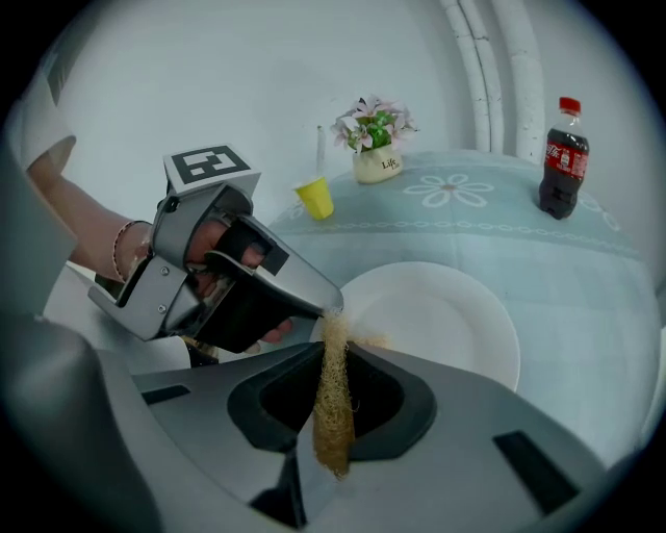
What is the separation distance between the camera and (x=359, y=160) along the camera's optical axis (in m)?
0.33

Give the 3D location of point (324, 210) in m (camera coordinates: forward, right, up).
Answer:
(0.296, -0.020, 0.110)

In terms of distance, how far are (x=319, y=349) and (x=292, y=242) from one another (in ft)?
0.74

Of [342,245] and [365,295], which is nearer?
[365,295]

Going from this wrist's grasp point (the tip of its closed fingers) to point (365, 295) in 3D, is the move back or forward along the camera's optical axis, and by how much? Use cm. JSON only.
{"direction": "forward", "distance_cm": 3.5}

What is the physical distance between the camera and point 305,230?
298mm

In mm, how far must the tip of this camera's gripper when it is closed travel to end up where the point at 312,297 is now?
33

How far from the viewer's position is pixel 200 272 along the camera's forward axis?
90 mm

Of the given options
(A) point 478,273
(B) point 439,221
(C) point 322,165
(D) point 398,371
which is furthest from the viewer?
(C) point 322,165

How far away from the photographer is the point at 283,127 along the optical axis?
1.641 feet

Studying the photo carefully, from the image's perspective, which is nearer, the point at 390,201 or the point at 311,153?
the point at 390,201

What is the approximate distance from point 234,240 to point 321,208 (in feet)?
0.74

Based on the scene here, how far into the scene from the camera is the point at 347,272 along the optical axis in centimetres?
18.1

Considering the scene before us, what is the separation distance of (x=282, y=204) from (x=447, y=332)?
2.611ft

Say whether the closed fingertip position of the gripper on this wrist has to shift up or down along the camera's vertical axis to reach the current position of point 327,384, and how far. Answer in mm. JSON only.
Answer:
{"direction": "down", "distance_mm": 26}

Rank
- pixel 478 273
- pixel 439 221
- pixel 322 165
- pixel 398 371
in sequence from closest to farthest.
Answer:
pixel 398 371, pixel 478 273, pixel 439 221, pixel 322 165

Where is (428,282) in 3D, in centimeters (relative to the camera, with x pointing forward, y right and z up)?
(12.5, 8.2, -1.4)

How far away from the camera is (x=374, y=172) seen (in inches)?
12.95

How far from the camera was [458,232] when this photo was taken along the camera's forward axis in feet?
0.52

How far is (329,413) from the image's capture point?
3.34 inches

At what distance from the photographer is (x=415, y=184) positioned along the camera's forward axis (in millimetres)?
276

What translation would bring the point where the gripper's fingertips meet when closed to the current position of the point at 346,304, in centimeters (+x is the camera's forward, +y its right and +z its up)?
(3.5, 1.8, 1.9)

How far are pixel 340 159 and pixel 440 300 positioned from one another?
0.72 meters

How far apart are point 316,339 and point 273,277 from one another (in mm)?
74

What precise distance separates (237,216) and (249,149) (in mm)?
708

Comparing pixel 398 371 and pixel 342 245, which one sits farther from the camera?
pixel 342 245

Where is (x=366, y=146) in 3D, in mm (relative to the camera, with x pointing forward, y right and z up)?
(257, 62, 233)
